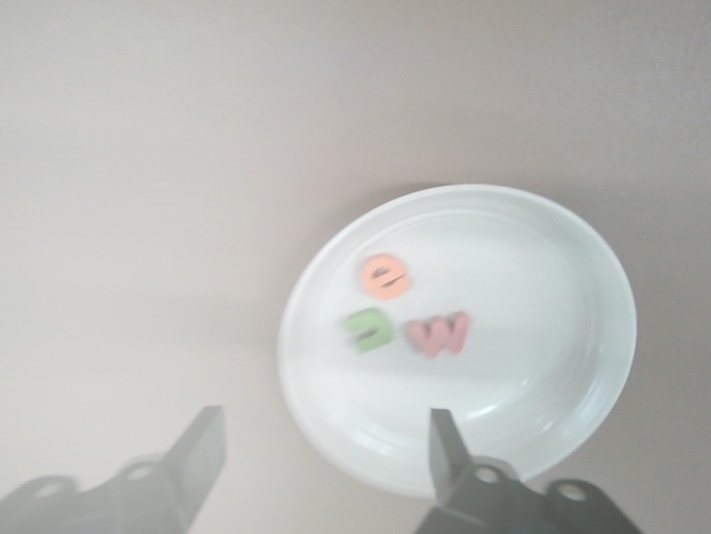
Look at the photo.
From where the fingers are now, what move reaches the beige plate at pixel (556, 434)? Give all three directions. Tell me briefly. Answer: Estimate: 13.6 centimeters right, 5.6 centimeters down and 9.7 centimeters forward.
